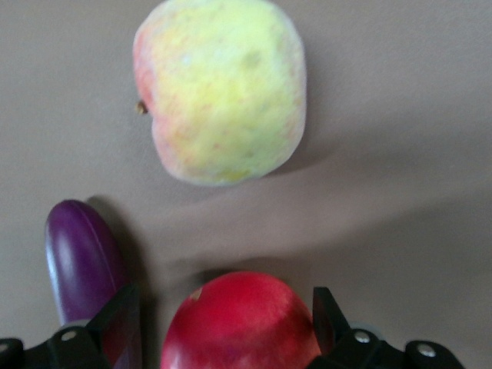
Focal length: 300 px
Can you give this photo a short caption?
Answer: Gripper above colorful produce
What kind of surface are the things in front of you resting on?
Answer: They are resting on a plain, greyish-beige surface.
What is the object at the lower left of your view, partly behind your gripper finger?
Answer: A purple eggplant
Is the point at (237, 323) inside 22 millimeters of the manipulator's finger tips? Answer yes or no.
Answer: No.
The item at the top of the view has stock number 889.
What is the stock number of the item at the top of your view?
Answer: Its stock number is 889.
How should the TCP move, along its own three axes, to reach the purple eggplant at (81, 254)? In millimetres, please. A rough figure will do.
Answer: left by 81, up by 22, forward by 3
